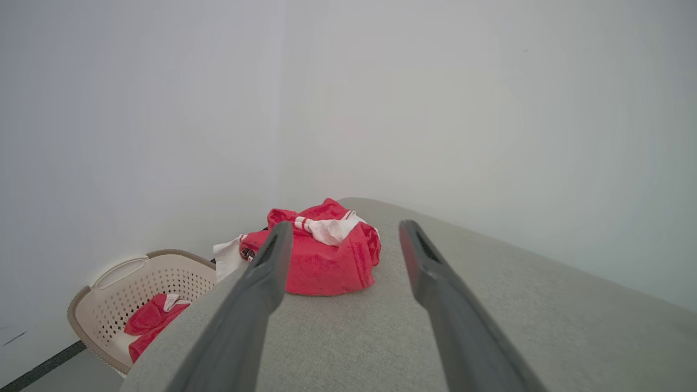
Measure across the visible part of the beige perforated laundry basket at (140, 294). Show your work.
Actual size ≈ 25.7 cm
Edges: (88, 347), (183, 251)
Apparent size = √((183 − 88)² + (347 − 251)²) = 135 px
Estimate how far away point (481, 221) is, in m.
0.658
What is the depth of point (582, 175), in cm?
54.5
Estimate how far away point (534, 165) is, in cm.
57.3
